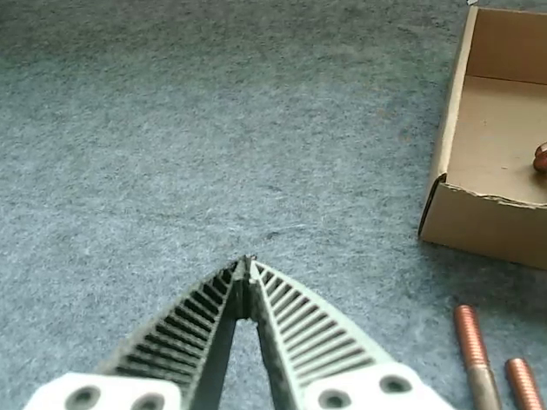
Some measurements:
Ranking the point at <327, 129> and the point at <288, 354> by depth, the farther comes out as the point at <327, 129>.
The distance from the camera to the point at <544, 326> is 17.8 centimeters.
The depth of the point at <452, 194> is 17.2 centimeters.
